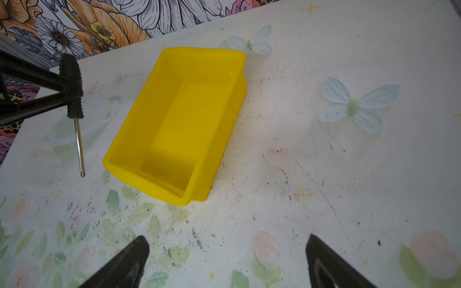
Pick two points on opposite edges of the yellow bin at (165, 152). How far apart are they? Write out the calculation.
True span ≈ 24.6 cm
Edge pixels: (148, 194), (204, 48)
Span in pixels = √((204 − 148)² + (194 − 48)²) = 156 px
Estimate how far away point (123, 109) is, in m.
0.415
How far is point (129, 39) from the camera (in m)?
0.517
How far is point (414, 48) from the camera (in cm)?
26.0
